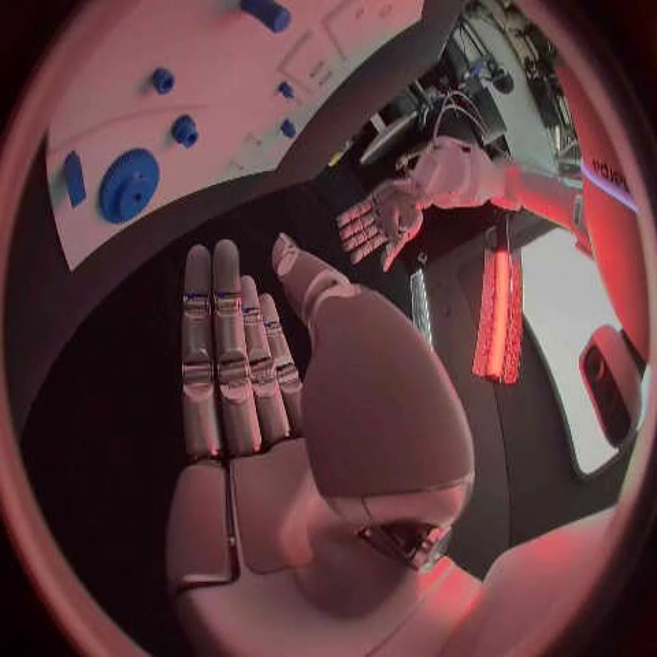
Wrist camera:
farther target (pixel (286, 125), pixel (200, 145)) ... Pixel (286, 125).
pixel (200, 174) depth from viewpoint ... 18 cm.
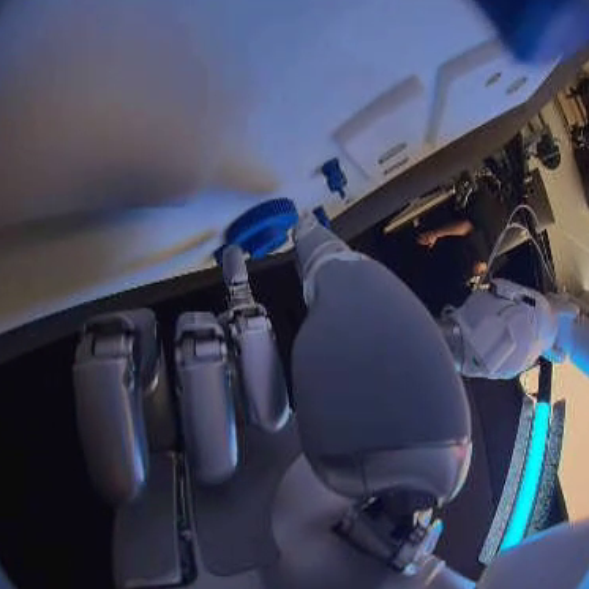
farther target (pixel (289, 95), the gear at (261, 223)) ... The gear at (261, 223).
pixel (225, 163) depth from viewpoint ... 8 cm.
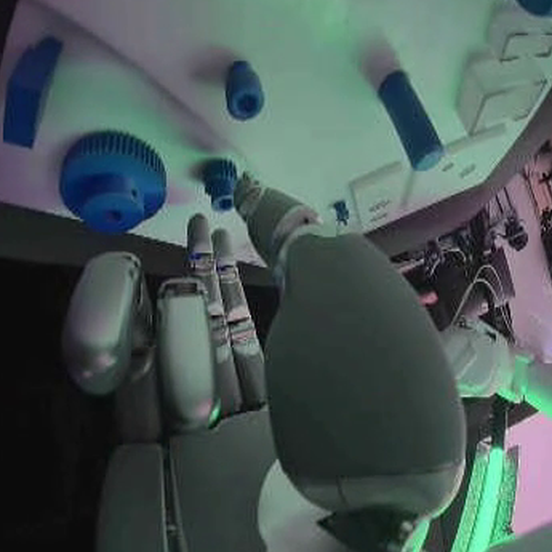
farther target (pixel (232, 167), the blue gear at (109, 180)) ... Pixel (232, 167).
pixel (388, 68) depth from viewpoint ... 7 cm.
